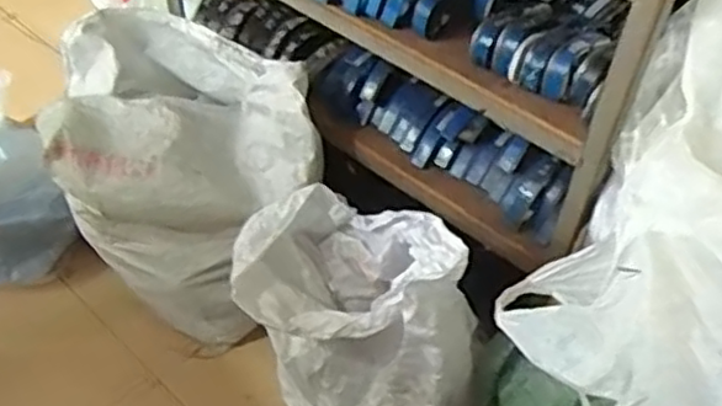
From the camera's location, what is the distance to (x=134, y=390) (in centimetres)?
164.3

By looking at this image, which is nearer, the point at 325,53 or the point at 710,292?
the point at 710,292

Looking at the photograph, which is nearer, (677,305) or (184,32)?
(677,305)

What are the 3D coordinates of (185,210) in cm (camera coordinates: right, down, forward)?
(-36.3, 1.7, 157.7)

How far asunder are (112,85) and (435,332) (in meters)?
0.99

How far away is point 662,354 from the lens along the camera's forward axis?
89.8 centimetres

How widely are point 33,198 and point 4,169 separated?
0.10 metres

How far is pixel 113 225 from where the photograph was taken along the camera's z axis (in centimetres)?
163.0

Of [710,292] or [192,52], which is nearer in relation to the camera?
[710,292]

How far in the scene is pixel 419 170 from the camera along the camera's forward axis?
5.104ft

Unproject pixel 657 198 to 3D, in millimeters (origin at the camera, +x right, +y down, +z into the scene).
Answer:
(355, -4, 949)

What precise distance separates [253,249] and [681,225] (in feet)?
2.57

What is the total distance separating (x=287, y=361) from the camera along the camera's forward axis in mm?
1562

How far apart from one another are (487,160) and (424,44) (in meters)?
0.28

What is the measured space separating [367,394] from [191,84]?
82.4 cm

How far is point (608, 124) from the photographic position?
1142 millimetres

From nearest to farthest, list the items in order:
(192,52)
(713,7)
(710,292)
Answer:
1. (710,292)
2. (713,7)
3. (192,52)

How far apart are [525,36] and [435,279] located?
41.3cm

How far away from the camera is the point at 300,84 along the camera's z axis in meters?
1.53

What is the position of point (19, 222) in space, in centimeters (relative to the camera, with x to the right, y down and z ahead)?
(-79.2, 4.4, 175.0)

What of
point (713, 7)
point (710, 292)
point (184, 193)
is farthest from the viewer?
point (184, 193)

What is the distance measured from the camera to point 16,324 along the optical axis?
1718 mm

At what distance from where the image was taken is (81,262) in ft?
6.04
